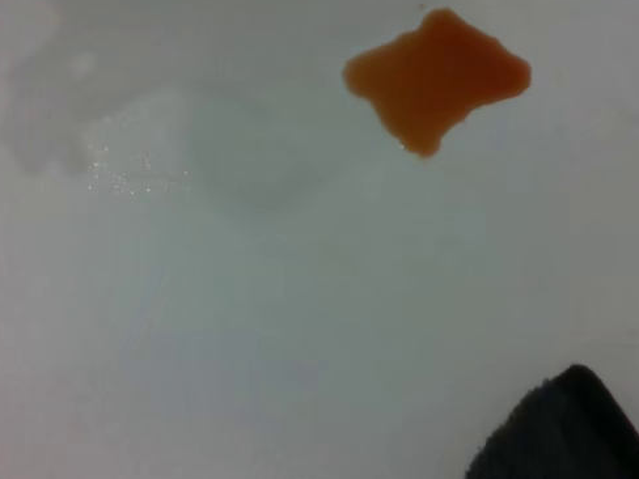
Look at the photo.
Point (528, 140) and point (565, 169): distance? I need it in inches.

Best guess: 0.6 inches.

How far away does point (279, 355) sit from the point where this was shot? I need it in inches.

Roughly 9.4 inches from the viewpoint.

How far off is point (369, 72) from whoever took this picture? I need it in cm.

That's 28.2 centimeters.

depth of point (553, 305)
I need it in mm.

Roughly 240 millimeters from the viewpoint.

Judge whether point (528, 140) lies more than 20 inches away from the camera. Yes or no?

no

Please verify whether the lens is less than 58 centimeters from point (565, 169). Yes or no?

yes

